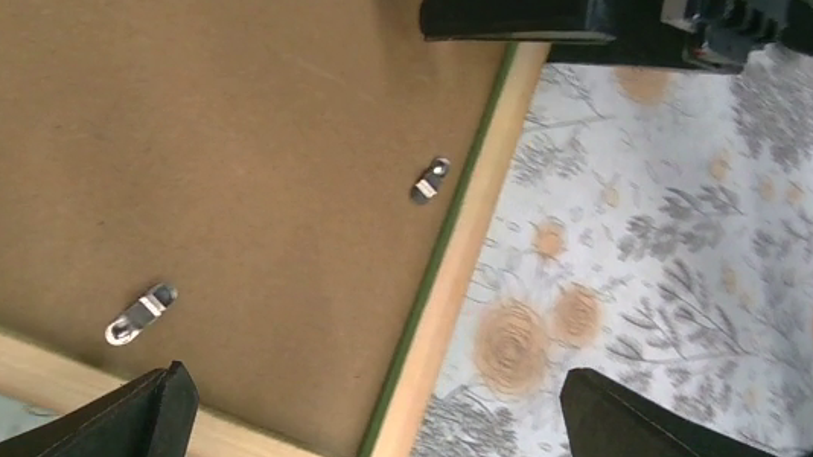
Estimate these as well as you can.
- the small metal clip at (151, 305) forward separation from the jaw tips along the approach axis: 4 cm.
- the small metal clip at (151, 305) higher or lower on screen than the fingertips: Higher.
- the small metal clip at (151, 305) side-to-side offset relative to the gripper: 7 cm left.
